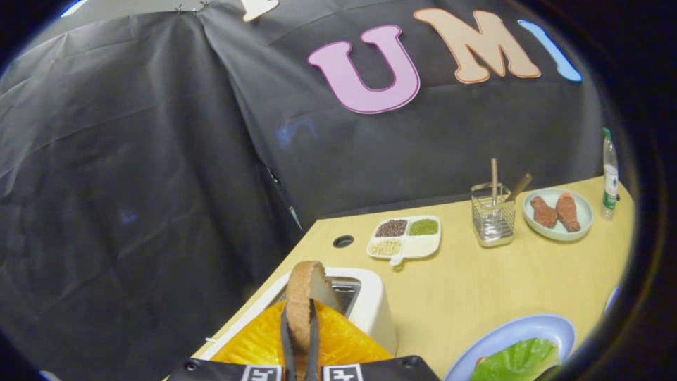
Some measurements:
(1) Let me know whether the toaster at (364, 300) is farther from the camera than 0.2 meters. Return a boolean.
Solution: False
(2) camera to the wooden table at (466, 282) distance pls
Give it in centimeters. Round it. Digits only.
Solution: 31
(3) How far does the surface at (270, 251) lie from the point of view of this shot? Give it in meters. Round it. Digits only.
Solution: 0.78
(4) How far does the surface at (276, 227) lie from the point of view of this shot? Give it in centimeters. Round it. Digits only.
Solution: 84
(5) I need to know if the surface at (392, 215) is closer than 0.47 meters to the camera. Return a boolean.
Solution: False
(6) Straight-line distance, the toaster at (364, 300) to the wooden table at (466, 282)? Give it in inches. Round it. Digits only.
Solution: 10
